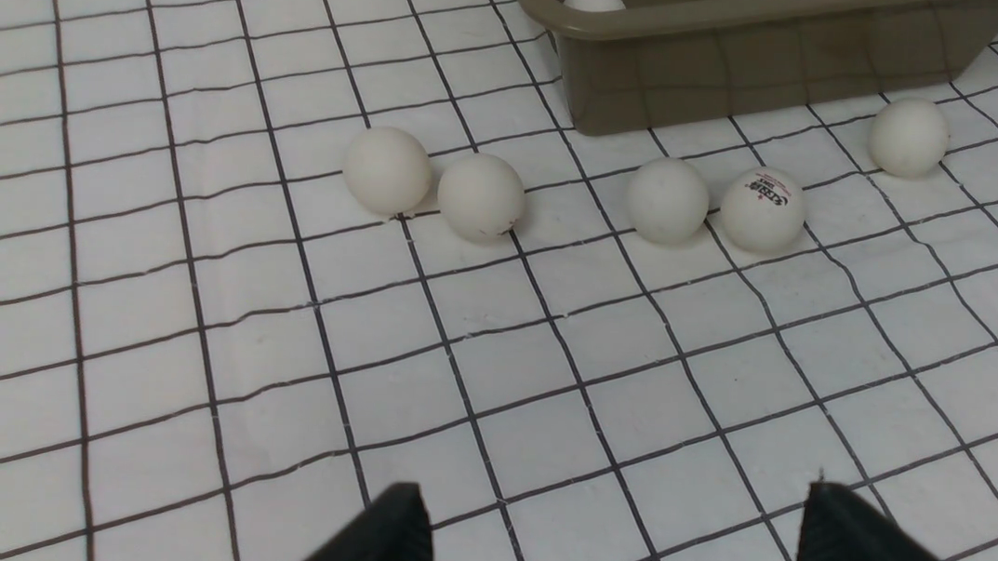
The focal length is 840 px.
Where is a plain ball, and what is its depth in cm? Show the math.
Position in the image: (911, 131)
Opposite edges: (909, 98), (909, 178)
Span in the image = 178 - 98 = 80 px
Physical span: about 4.2 cm
Depth = focal length * physical span / span in the image = 840 * 4.2 / 80 = 44.1 cm
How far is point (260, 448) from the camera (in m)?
0.33
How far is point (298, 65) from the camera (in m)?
0.47
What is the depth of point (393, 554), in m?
0.10
